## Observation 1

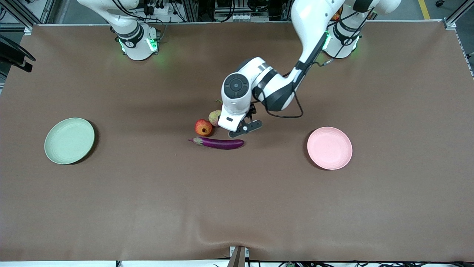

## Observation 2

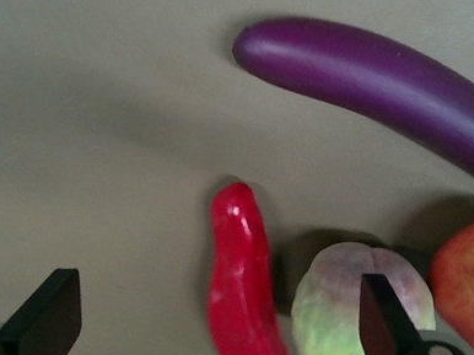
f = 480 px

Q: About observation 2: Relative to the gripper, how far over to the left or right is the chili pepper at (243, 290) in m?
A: 0.006 m right.
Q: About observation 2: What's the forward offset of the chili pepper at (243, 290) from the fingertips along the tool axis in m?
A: 0.092 m.
